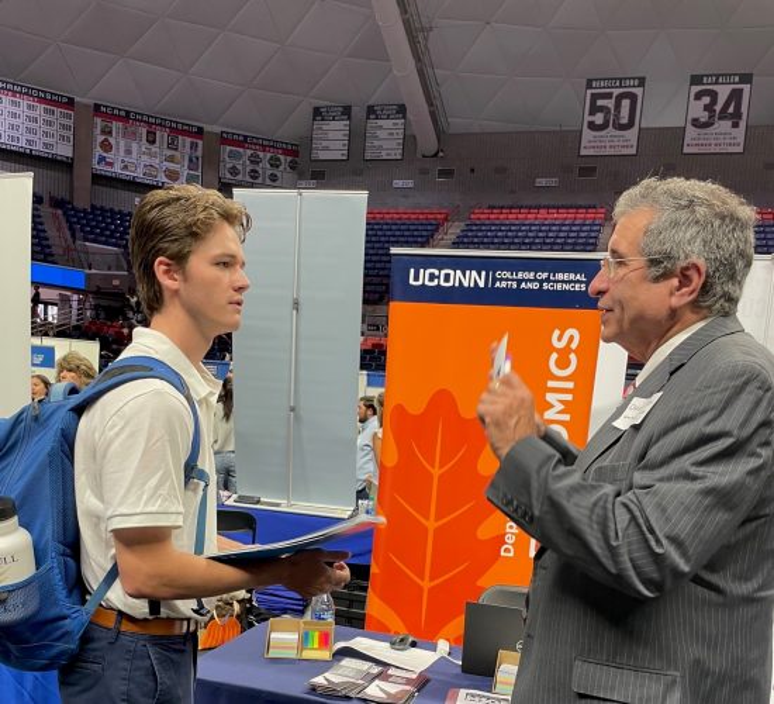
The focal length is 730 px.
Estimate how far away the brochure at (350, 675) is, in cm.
213.3
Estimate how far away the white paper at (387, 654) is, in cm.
236.9
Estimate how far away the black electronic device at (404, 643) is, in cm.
245.7
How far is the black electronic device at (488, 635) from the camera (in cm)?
223.0
